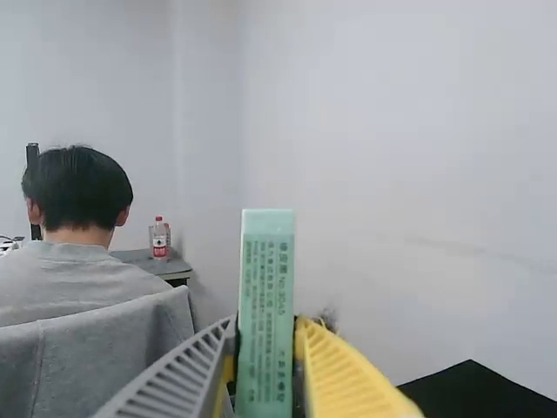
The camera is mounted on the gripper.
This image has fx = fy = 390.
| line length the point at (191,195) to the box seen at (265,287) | 1.79 meters |
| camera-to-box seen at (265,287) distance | 0.14 meters |
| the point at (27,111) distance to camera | 1.78 meters |
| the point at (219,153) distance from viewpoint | 1.90 meters |
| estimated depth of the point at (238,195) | 1.92 meters |
